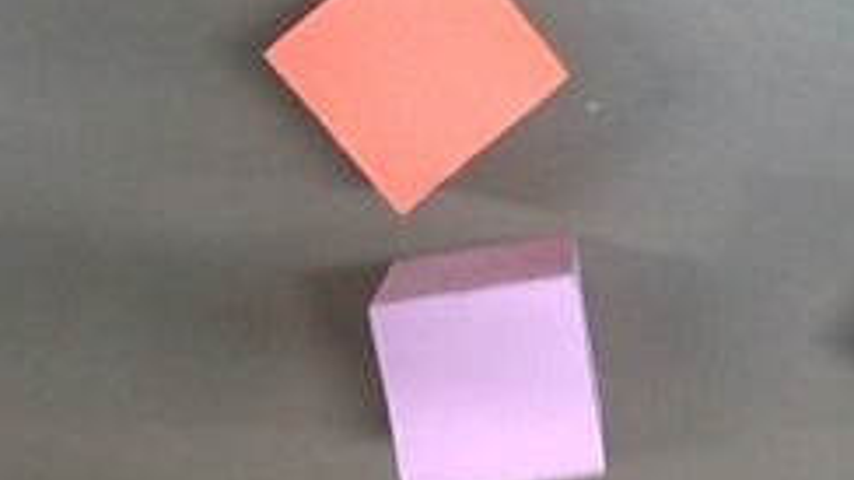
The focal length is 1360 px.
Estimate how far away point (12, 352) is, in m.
0.446
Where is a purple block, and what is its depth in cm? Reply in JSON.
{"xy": [477, 331], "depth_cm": 38.0}
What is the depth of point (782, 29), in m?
0.424
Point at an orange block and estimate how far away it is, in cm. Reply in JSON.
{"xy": [414, 61], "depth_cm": 37.0}
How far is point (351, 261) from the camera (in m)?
0.440
